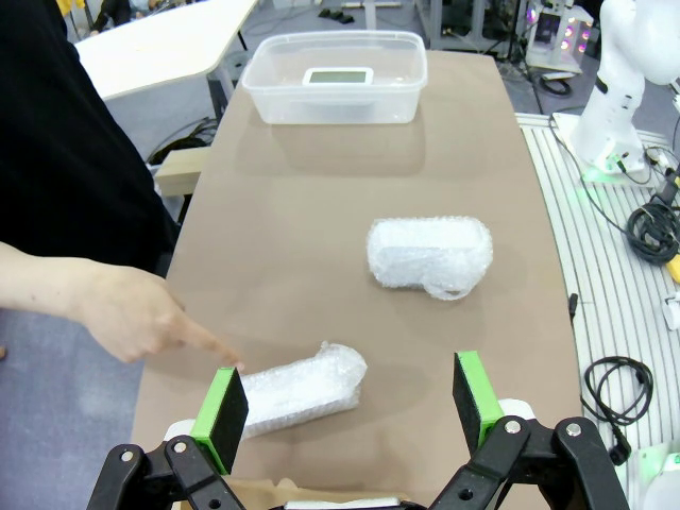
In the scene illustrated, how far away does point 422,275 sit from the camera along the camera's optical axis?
0.470 metres

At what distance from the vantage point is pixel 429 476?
397mm

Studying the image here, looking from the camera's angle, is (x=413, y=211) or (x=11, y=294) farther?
(x=413, y=211)

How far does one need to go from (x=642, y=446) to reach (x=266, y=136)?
90.0 centimetres

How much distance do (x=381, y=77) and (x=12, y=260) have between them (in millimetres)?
750

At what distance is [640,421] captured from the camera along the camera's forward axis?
0.495 metres

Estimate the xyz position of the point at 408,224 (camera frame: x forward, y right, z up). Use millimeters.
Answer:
(474, 81, 46)

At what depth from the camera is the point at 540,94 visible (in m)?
2.038

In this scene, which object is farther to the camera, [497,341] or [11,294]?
[497,341]

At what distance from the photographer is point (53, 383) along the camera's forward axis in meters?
1.460

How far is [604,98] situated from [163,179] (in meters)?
1.696

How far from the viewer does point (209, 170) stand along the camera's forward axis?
664 millimetres

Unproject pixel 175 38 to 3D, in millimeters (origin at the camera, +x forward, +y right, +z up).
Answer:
(995, -527, 701)

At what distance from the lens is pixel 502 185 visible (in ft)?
1.969

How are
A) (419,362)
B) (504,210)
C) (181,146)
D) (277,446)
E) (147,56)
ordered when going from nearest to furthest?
(277,446), (419,362), (504,210), (147,56), (181,146)

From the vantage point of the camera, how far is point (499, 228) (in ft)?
1.831

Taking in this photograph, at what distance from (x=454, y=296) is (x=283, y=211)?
29.6cm

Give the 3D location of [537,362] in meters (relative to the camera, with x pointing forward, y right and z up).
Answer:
(0.452, 0.254, -0.133)

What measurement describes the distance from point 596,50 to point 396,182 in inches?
116.06

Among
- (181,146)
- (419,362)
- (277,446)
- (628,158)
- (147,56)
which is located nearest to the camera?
(277,446)

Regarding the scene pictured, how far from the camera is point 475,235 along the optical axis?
455 millimetres

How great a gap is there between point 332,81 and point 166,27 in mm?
844
